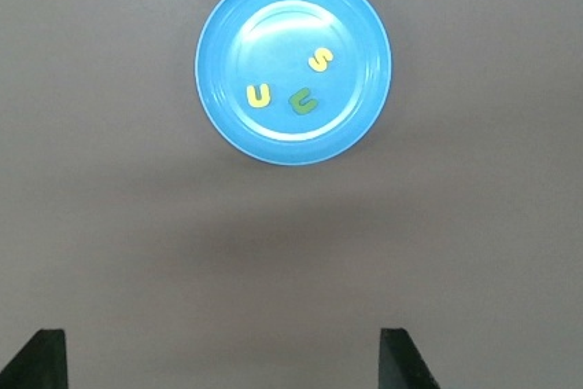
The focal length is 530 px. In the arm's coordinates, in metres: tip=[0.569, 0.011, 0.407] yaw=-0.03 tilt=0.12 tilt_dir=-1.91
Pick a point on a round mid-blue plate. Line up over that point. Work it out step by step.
Round mid-blue plate: at (295, 51)
Going straight down, the gripper lands at: (262, 121)
Gap right in the picture ~ 0.035 m
Gap up in the picture ~ 0.072 m
Picture right, in the arm's axes = (cos(yaw), sin(yaw)) = (cos(-0.03), sin(-0.03)) = (1.000, -0.030)
Picture up, in the arm's axes = (-sin(yaw), cos(yaw)) = (0.030, 1.000)
Move = gap right * picture right + gap up * picture up = 0.035 * (1.000, -0.030) + 0.072 * (0.030, 1.000) = (0.037, 0.071) m
New position = tip + move = (0.569, 0.011) + (0.037, 0.071) = (0.606, 0.082) m
Distance to move = sqrt(0.037**2 + 0.071**2) = 0.080 m
Lined up before moving (within 0.02 m)? 0.080 >= 0.02, so no
